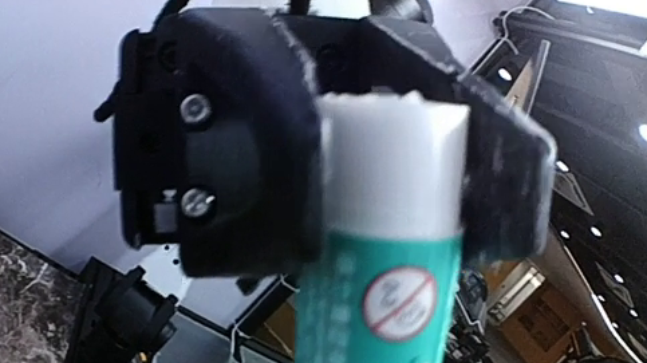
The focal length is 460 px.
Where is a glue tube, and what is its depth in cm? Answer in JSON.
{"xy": [377, 298], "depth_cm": 5.7}
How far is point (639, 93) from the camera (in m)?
2.579
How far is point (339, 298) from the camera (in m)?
0.059
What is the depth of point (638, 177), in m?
3.318
